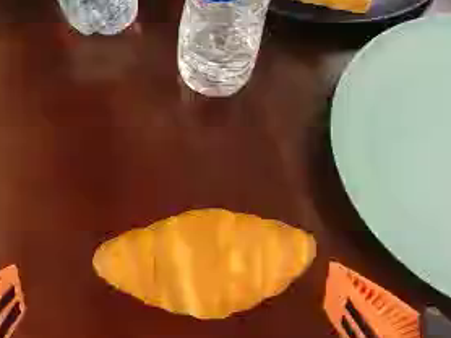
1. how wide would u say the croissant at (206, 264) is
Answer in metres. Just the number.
0.065
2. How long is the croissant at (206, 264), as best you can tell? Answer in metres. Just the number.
0.137
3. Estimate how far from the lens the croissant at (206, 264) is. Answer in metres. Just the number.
0.227
